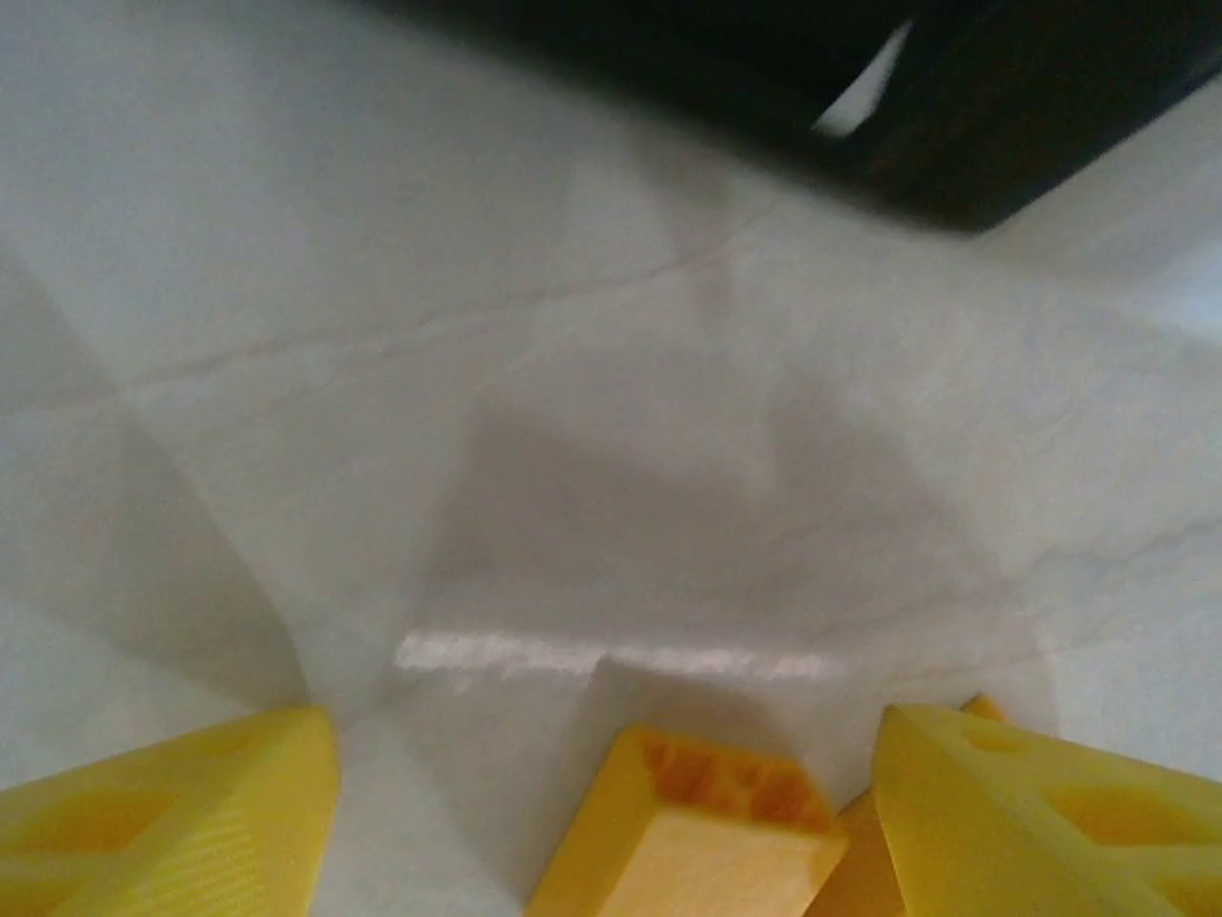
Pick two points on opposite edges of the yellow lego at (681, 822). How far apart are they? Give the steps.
Physical size ≈ 3.6 cm
Endpoints: (573, 822), (831, 822)
Apparent size = 831 − 573 = 258 px
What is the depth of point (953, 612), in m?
0.11
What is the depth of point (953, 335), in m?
0.09
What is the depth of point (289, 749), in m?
0.08
